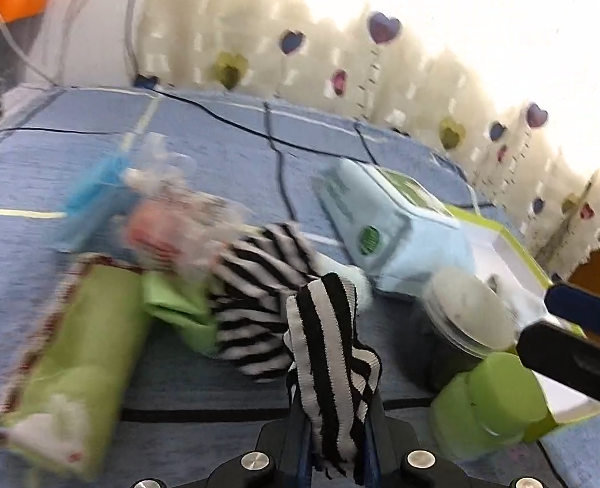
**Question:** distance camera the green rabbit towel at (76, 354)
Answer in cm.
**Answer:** 12.9 cm

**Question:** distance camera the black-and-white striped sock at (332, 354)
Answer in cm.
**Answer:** 9.4 cm

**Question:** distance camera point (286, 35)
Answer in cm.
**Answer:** 51.7 cm

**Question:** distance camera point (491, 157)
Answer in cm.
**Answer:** 70.7 cm

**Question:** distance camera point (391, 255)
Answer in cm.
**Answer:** 25.2 cm

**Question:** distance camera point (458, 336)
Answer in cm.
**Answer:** 18.7 cm

